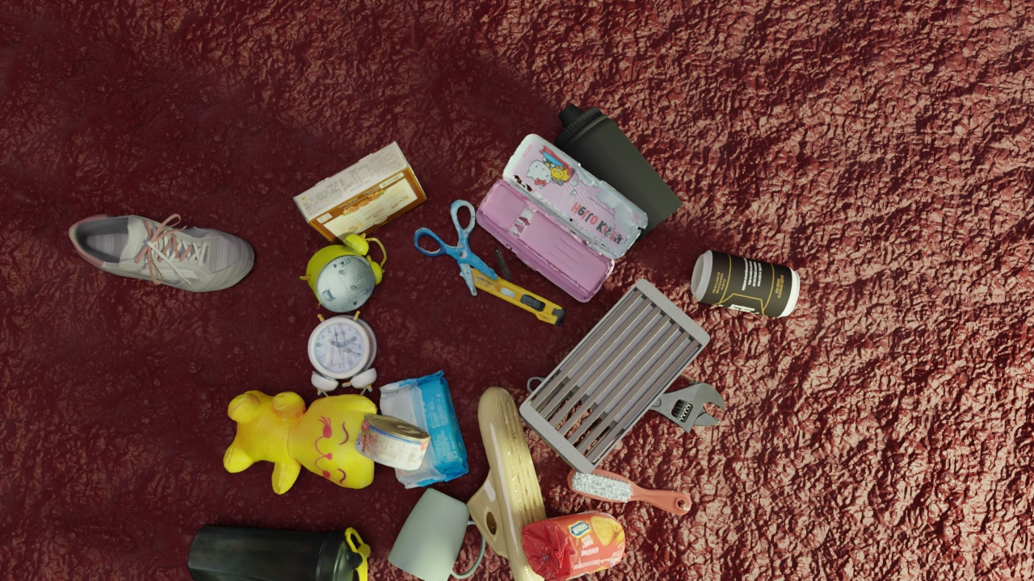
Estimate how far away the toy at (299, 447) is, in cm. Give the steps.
Edge pixels: (222, 463), (374, 463)
True size across the line of sight ≈ 19.8 cm
Apparent size = 374 - 222 = 152 px
Focal length ≈ 740 px
Depth = focal length * true size / apparent size = 740 * 19.8 / 152 = 96.4 cm
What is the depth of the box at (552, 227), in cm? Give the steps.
Edge pixels: (504, 167), (625, 253)
True size across the line of sight ≈ 19.9 cm
Apparent size = sqrt((625 - 504)^2 + (253 - 167)^2) = 148 px
Depth = focal length * true size / apparent size = 740 * 19.9 / 148 = 99.5 cm
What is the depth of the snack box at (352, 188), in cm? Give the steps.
Edge pixels: (310, 226), (412, 169)
True size across the line of sight ≈ 15.3 cm
Apparent size = sqrt((412 - 310)^2 + (226 - 169)^2) = 117 px
Depth = focal length * true size / apparent size = 740 * 15.3 / 117 = 96.8 cm
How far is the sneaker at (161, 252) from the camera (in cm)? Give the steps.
Edge pixels: (69, 227), (253, 267)
True size across the line of sight ≈ 25.0 cm
Apparent size = sqrt((253 - 69)^2 + (267 - 227)^2) = 188 px
Depth = focal length * true size / apparent size = 740 * 25.0 / 188 = 98.4 cm
